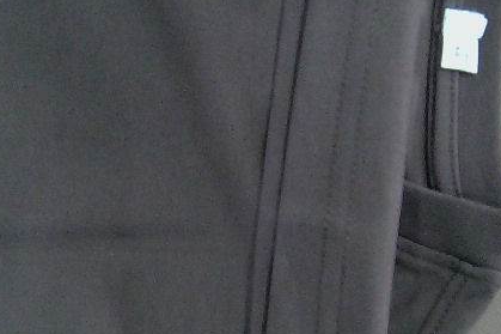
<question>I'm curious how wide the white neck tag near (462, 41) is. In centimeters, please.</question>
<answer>Approximately 1.2cm</answer>
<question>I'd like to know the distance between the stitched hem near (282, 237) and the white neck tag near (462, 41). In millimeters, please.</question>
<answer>Approximately 83mm</answer>
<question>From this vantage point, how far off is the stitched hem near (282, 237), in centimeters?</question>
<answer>Approximately 16.9cm</answer>
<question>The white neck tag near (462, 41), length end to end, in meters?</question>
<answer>Approximately 0.020m</answer>
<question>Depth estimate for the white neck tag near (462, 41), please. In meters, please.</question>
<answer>Approximately 0.173m</answer>
